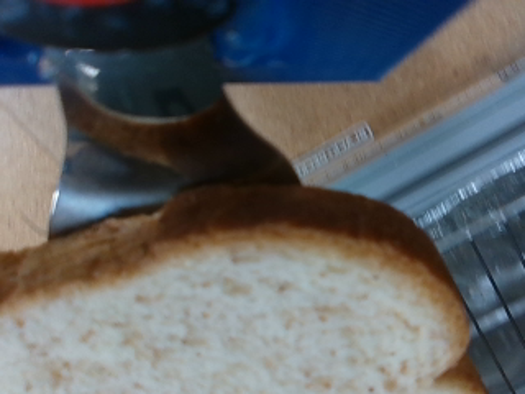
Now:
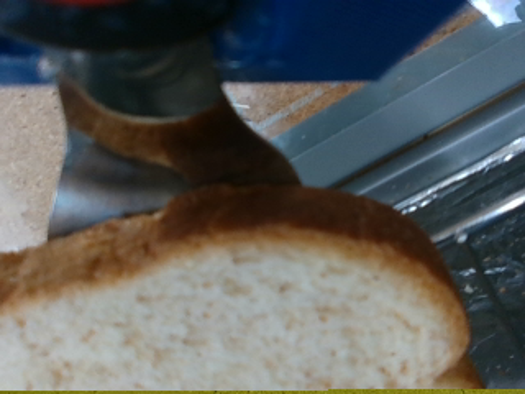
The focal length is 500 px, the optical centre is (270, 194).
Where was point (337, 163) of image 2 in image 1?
[426, 164]
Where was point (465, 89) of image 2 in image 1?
[495, 126]
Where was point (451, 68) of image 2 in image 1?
[489, 115]
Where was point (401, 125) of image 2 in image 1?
[461, 145]
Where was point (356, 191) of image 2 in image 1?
[438, 181]
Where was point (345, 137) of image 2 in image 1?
[431, 151]
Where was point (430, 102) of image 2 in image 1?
[477, 133]
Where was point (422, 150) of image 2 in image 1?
[473, 159]
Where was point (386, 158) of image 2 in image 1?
[453, 162]
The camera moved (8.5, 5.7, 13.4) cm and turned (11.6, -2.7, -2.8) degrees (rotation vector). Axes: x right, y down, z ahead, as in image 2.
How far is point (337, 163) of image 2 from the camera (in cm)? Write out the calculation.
Match in image 1: (426, 164)
Lens distortion: small
With the camera's turn undone = (426, 164) rotated by (-11.6, 2.7, 2.8) degrees = (453, 275)
Parallax in x = 453 − 337 = 116 px
Pixels from centre = 453 − 270 = 183 px
Depth = (focal length × move right − pixels from centre × move ahead) ÷ parallax = (500 × 8.5 − 183 × 13.4) ÷ 116 = (4250 − 2452.2) ÷ 116 = 1797.8 ÷ 116 = 15.5 cm
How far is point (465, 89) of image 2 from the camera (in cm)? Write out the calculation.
Match in image 1: (495, 126)
Lens distortion: small
With the camera's turn undone = (495, 126) rotated by (-11.6, 2.7, 2.8) degrees = (523, 239)
Parallax in y = 239 − 89 = 150 px
Pixels from centre = 239 − 194 = 45 px
Depth = (focal length × move down − pixels from centre × move ahead) ÷ parallax = (500 × 5.7 − 45 × 13.4) ÷ 150 = (2850 − 603) ÷ 150 = 2247 ÷ 150 = 15.0 cm
